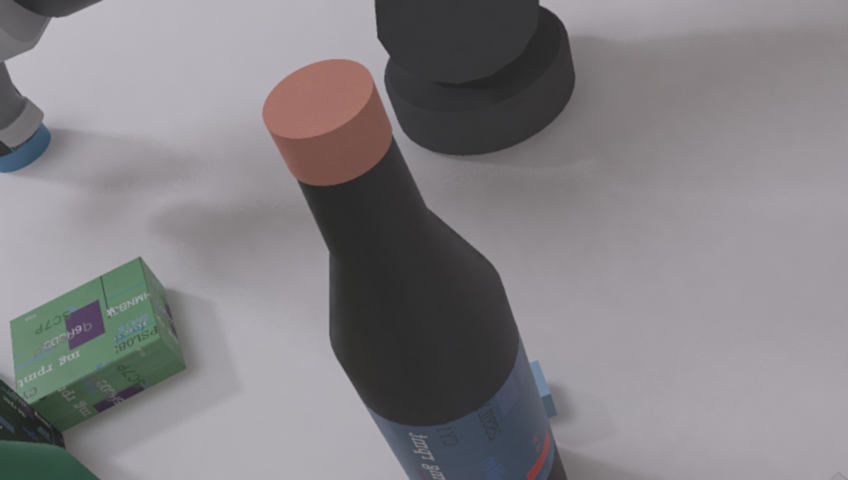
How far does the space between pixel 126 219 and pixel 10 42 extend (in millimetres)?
175

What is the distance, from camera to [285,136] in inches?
8.97

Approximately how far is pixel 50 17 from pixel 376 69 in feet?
0.740

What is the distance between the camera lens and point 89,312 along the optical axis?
19.77 inches

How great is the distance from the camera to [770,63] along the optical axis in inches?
20.86

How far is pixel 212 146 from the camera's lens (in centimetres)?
62.0

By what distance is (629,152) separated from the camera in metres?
0.514

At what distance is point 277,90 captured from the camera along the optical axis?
241 millimetres

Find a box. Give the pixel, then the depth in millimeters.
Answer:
(95, 345), 485 millimeters

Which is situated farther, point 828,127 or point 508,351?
point 828,127

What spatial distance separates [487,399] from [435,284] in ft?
0.168

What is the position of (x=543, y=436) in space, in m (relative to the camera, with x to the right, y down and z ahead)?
(0.045, 0.074, 0.346)

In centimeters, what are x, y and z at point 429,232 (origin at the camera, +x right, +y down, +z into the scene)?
(0.2, -0.2, 26.8)

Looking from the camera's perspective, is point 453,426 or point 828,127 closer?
point 453,426

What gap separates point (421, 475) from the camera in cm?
33.3

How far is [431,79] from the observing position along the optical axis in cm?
50.8

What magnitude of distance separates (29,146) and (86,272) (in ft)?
0.470

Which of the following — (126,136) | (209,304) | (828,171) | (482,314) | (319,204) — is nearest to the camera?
(319,204)
